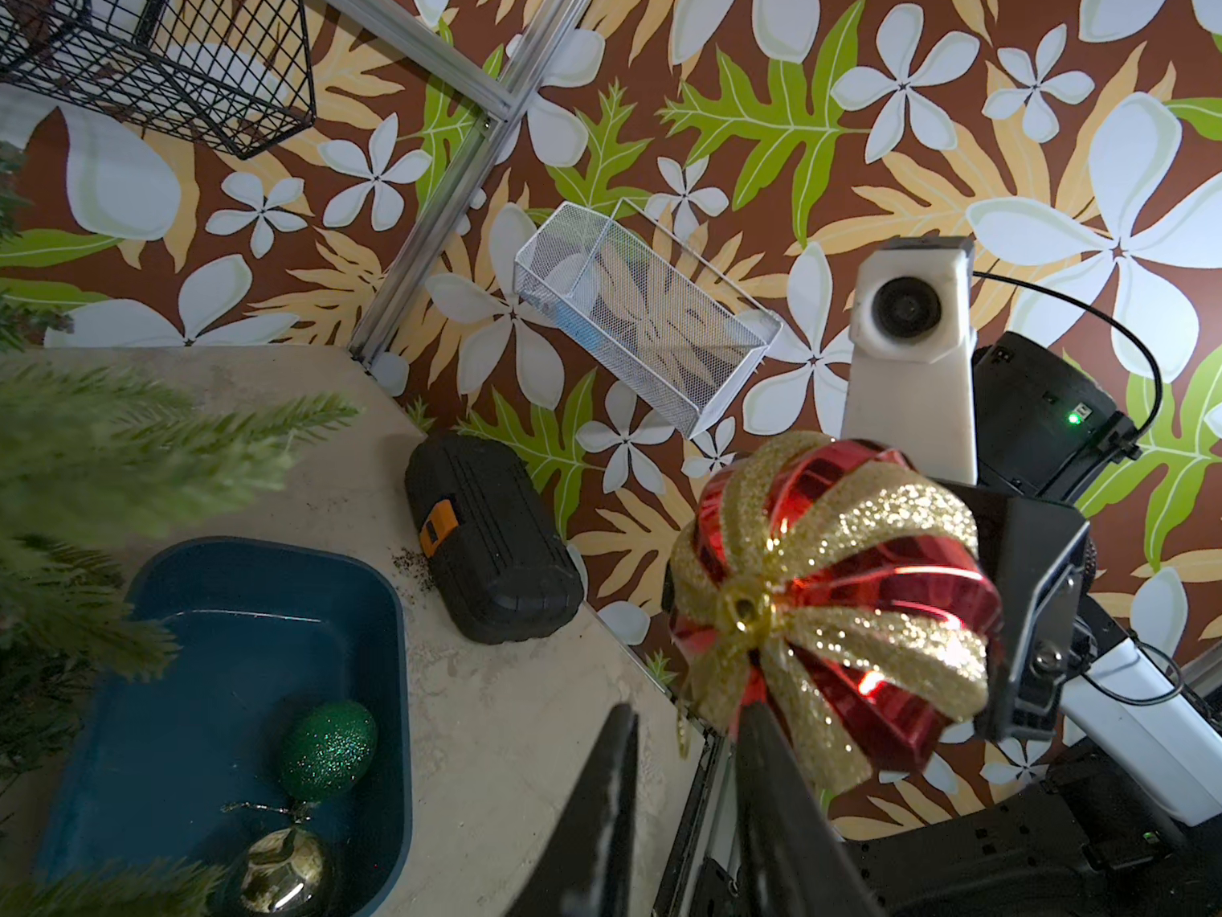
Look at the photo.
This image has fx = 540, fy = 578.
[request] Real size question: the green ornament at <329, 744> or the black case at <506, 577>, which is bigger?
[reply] black case
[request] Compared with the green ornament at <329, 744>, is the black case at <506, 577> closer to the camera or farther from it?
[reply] farther
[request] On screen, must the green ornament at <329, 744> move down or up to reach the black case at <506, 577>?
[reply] up
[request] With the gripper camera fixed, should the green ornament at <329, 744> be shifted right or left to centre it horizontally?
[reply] right
